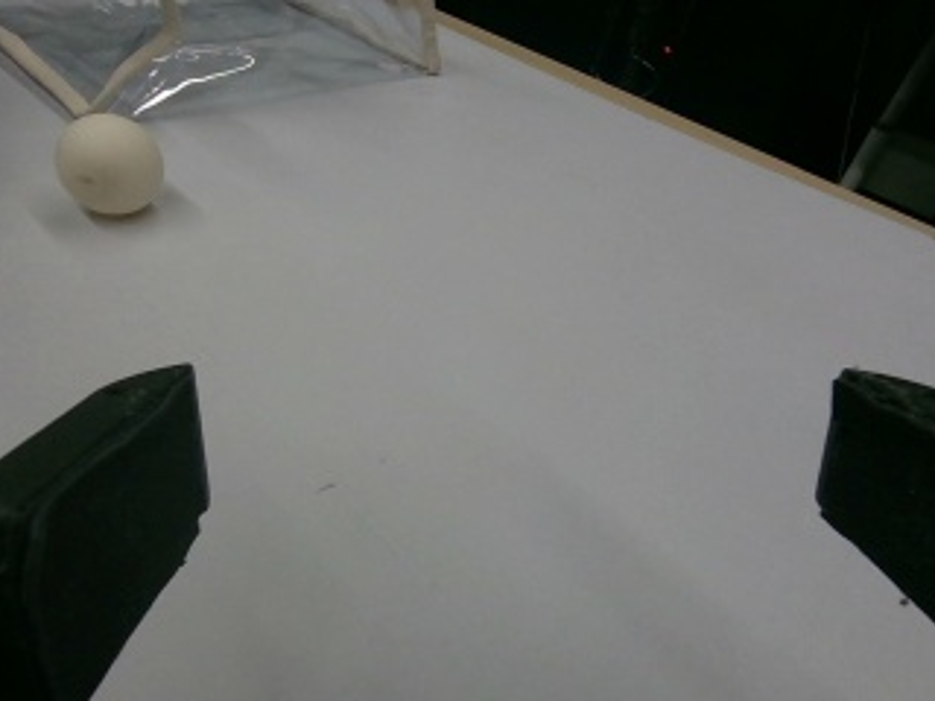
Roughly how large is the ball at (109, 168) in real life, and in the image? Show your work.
Real size ≈ 4.0 cm
Edge pixels: (109, 115), (109, 217)
Apparent size = 217 - 115 = 102 px
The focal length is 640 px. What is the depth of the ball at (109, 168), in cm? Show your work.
Depth = focal length × real size / apparent size = 640 × 4.0 / 102 = 25.1 cm
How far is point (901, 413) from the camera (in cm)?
7.6
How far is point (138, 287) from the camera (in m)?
0.23
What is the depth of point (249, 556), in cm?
16.3
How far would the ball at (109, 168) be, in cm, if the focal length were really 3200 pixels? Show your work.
Depth = focal length × real size / apparent size = 3200 × 4.0 / 102 = 125.5 cm
